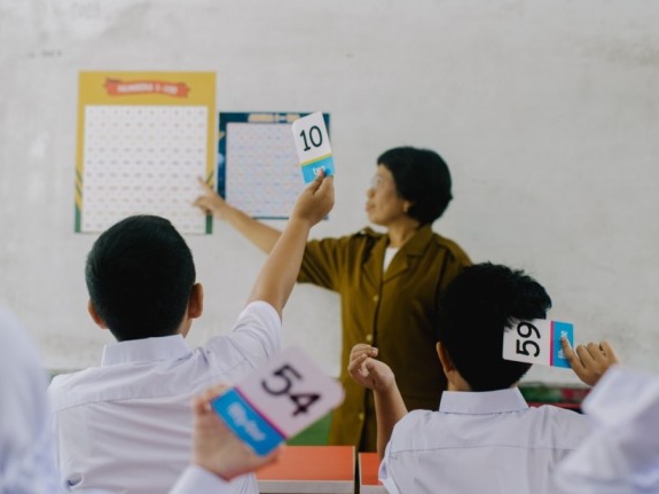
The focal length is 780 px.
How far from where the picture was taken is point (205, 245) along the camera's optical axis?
302 cm

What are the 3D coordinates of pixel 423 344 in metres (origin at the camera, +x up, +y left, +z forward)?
(-0.32, -0.31, 2.62)

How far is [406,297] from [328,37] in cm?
109

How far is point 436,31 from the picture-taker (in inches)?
119

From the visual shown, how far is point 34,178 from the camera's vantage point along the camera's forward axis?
9.98ft

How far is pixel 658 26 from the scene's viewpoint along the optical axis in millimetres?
3055

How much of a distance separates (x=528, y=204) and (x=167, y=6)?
160 centimetres

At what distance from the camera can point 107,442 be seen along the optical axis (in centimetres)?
117

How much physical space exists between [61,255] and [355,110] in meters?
1.29

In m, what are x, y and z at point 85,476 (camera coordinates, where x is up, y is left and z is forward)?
(-0.35, 0.37, 1.17)

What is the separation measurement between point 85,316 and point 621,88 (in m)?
2.25

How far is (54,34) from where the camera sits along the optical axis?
9.97ft

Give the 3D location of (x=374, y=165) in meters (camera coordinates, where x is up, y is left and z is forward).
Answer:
(0.31, -0.17, 3.03)

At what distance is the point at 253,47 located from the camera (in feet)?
9.97

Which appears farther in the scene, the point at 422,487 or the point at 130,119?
the point at 130,119

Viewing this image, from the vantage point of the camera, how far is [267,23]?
120 inches

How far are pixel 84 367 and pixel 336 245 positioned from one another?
1095mm

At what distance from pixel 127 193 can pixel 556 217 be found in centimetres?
166

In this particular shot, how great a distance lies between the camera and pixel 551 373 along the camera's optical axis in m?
2.99

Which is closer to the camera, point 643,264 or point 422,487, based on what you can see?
point 422,487
